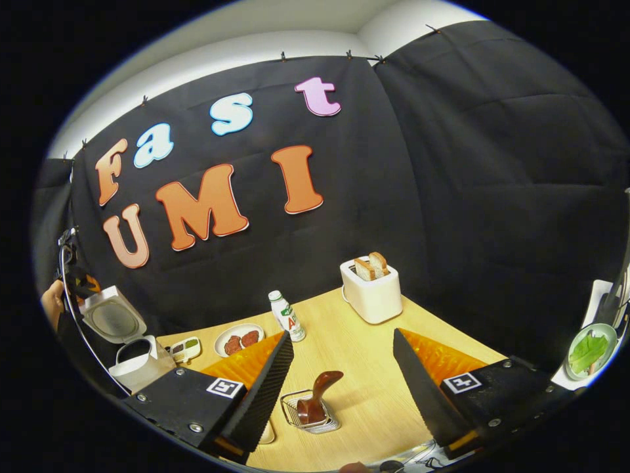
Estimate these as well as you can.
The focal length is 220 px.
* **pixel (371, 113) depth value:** 32.5 inches
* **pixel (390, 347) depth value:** 16.9 inches
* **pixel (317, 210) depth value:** 33.8 inches
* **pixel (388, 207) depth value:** 36.0 inches
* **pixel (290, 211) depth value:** 32.9 inches
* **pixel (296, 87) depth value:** 29.5 inches
